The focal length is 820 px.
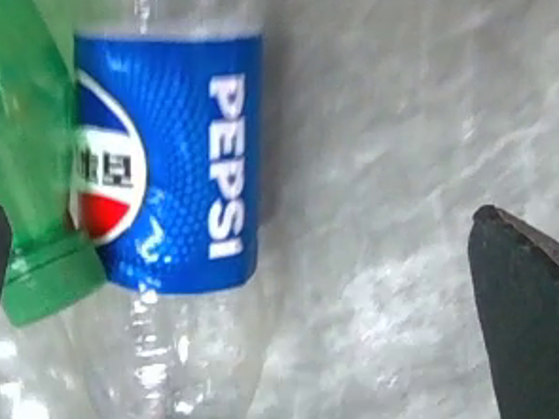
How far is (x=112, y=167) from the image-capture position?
235mm

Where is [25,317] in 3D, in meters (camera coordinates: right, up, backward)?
(-0.071, -0.030, -0.233)

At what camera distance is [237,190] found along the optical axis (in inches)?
9.61

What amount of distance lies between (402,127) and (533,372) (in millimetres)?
168

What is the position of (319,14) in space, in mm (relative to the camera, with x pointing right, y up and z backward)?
(13, 66, -270)

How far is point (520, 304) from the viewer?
0.122 meters

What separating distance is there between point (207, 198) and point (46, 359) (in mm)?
119

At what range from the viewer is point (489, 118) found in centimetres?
27.3

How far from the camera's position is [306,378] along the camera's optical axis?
0.305m

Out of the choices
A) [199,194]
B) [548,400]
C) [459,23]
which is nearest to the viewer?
[548,400]

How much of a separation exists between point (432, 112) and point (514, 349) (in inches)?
6.23

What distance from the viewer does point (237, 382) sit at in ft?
1.011

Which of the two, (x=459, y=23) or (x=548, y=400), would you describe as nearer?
(x=548, y=400)

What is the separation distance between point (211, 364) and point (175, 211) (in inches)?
3.56

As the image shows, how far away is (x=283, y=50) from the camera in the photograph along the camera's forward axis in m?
0.275

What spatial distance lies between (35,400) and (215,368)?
0.072 m

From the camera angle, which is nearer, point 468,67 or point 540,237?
point 540,237

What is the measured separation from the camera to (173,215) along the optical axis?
0.237 metres

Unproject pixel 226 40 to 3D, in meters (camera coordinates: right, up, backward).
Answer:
(-0.015, 0.048, -0.229)

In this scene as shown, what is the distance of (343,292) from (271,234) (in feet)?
0.108

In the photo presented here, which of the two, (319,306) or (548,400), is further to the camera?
(319,306)

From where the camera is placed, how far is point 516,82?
269mm

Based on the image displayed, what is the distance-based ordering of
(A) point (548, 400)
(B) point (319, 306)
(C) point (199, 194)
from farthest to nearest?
(B) point (319, 306), (C) point (199, 194), (A) point (548, 400)
